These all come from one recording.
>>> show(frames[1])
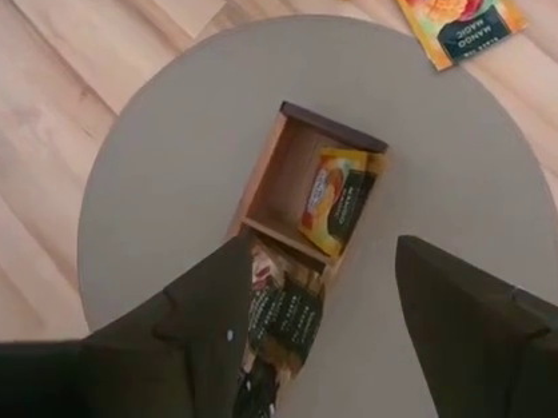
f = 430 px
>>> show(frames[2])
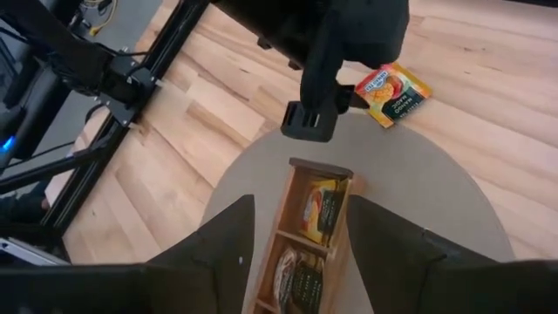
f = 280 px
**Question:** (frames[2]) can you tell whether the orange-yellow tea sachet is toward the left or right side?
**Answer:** right

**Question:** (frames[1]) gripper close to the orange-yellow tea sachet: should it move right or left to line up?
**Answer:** right

